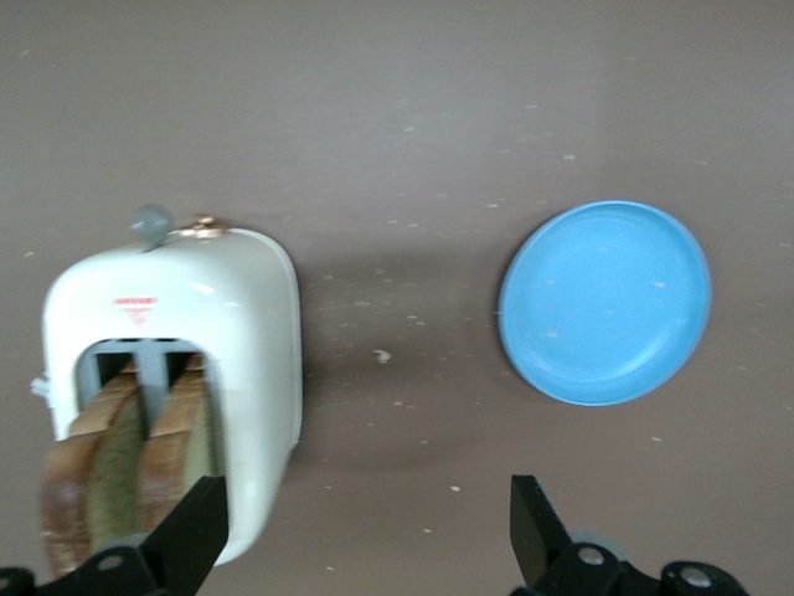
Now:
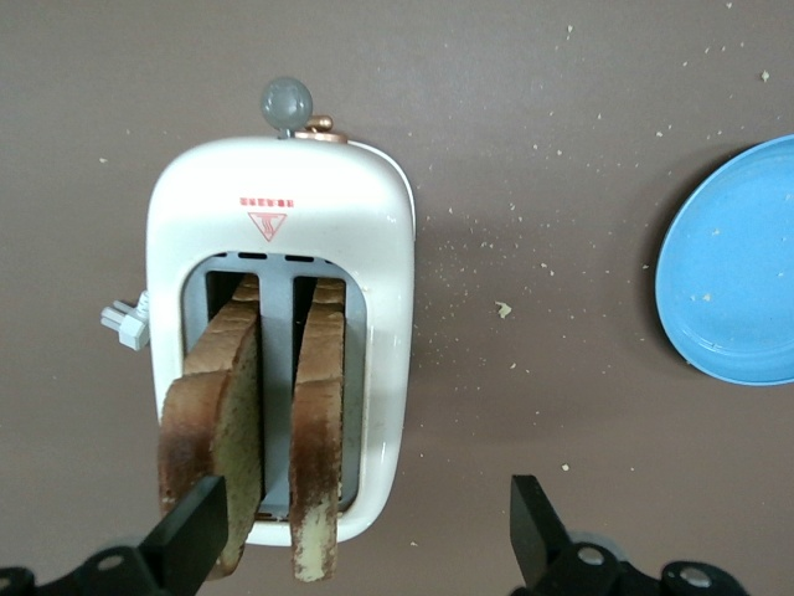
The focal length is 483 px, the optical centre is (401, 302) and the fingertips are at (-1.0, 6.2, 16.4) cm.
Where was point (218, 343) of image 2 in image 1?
[98, 410]
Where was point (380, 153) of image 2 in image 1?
[260, 236]
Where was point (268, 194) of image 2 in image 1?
[137, 294]
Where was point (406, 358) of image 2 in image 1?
[267, 407]
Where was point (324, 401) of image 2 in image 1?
[167, 449]
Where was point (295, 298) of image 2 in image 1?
[169, 368]
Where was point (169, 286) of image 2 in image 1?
[65, 368]
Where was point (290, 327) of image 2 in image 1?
[166, 391]
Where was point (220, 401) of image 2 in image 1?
[92, 455]
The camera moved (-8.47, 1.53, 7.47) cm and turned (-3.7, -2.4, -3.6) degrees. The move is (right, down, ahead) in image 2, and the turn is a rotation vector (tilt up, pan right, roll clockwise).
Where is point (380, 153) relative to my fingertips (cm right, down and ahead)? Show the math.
Same point in image 1: (260, 236)
Lens distortion: small
With the camera's turn undone = (260, 236) rotated by (3.7, 2.4, 3.6) degrees = (286, 197)
Shift in x = 286 - 380 = -94 px
Pixels from centre = 286 - 401 = -115 px
Depth = (focal length * move right - pixels from centre * move ahead) / shift = (483 * (-8.47) - (-115) * 7.47) / (-94) = (-4091.01 - (-859.05)) / (-94) = -3231.96 / (-94) = 34.4 cm
Right of the camera = (x - centre x) * depth / focal length = (380 - 401) * 34.4 / 483 = -1.5 cm
Down from the camera = (y - centre y) * depth / focal length = (153 - 302) * 34.4 / 483 = -10.6 cm
Offset = (right, down, depth) - fingertips = (-1.5, -10.6, 34.4) - (-1.0, 6.2, 16.4) = (-0.5, -16.8, 18.0) cm
Between the fingers? no
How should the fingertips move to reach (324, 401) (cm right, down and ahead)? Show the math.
Same point in image 1: (167, 449)
Lens distortion: small
With the camera's turn undone = (167, 449) rotated by (3.7, 2.4, 3.6) degrees = (188, 399)
Shift in x = 188 - 324 = -136 px
Pixels from centre = 188 - 401 = -213 px
Depth = (focal length * move right - pixels from centre * move ahead) / shift = (483 * (-8.47) - (-213) * 7.47) / (-136) = (-4091.01 - (-1591.11)) / (-136) = -2499.9 / (-136) = 18.4 cm
Right of the camera = (x - centre x) * depth / focal length = (324 - 401) * 18.4 / 483 = -2.9 cm
Down from the camera = (y - centre y) * depth / focal length = (401 - 302) * 18.4 / 483 = 3.8 cm
Offset = (right, down, depth) - fingertips = (-2.9, 3.8, 18.4) - (-1.0, 6.2, 16.4) = (-1.9, -2.4, 2.0) cm
Between the fingers? no
